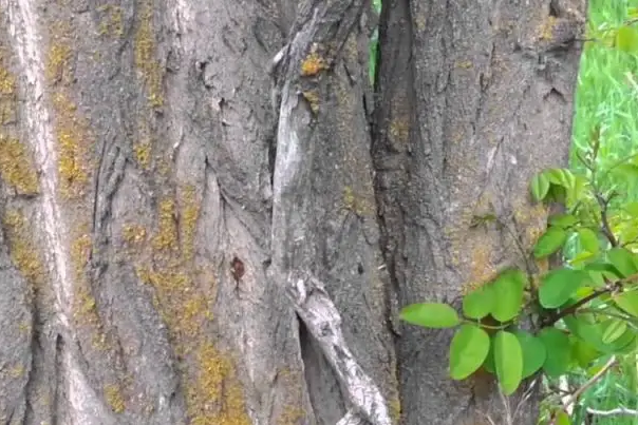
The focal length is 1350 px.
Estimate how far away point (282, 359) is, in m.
0.974
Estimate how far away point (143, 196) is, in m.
0.935
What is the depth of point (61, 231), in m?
0.937
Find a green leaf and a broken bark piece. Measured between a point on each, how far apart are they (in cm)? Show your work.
Green leaf: pixel (508, 361), depth ≈ 97.0 cm
Broken bark piece: pixel (342, 363), depth ≈ 94.0 cm
Gap across the image ≈ 12.0 cm
Depth gap = 97.0 − 94.0 = 3.0 cm
Distance = √(gap across the image² + depth gap²) = √(12.0² + 3.0²) = 12.4 cm
